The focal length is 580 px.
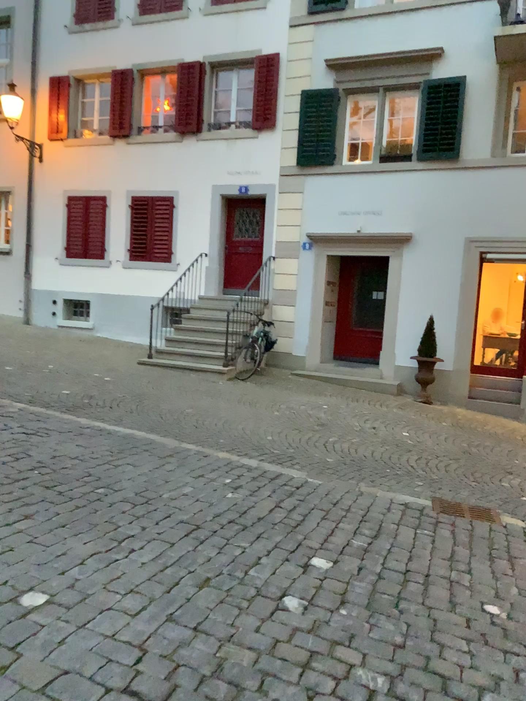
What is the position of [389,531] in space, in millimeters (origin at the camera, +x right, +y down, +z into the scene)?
(894, 1327, 4090)

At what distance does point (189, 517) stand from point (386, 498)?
189 centimetres

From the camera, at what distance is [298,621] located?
8.63 ft

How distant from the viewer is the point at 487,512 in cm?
476

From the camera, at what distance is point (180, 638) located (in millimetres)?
2361

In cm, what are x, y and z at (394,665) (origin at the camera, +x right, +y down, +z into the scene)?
(55, 134, 240)

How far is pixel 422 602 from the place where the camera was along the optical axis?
119 inches

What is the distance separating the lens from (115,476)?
4.39 m

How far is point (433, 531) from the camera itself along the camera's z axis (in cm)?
422

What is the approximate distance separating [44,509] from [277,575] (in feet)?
4.88

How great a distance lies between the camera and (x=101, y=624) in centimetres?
238

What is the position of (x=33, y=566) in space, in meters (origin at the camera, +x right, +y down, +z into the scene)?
(-1.10, 1.08, 2.79)

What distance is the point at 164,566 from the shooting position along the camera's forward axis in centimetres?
300

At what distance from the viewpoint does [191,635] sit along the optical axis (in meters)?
2.39
